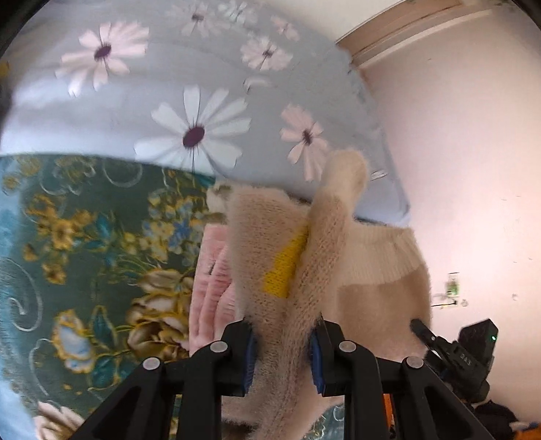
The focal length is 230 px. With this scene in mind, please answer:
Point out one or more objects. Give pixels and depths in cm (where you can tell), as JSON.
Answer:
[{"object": "pale blue daisy-print quilt", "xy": [166, 108], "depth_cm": 28.2}, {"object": "blanket", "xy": [75, 251]}, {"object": "beige fuzzy sweater", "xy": [312, 251], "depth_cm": 10.9}, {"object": "pinkish wall", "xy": [477, 152]}]

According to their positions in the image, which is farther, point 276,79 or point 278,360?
point 276,79

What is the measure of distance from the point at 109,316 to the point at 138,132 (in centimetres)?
26.7

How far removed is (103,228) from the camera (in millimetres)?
253

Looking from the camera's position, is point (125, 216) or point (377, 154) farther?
point (377, 154)

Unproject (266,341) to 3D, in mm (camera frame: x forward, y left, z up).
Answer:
(95, 2, -58)

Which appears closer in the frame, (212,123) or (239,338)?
(239,338)

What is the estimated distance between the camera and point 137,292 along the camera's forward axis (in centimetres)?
26.1

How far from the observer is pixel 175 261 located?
306 millimetres

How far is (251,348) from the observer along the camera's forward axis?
0.082 meters

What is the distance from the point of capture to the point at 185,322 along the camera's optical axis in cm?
28.7

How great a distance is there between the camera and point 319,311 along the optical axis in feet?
0.318

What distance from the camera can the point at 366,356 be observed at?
0.066 metres

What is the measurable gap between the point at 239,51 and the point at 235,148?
0.822ft

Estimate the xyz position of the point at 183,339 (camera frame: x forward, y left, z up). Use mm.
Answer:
(274, 128, -172)

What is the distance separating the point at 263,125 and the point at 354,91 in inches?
18.10

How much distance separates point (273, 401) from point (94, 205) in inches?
12.80

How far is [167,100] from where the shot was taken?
0.925 ft
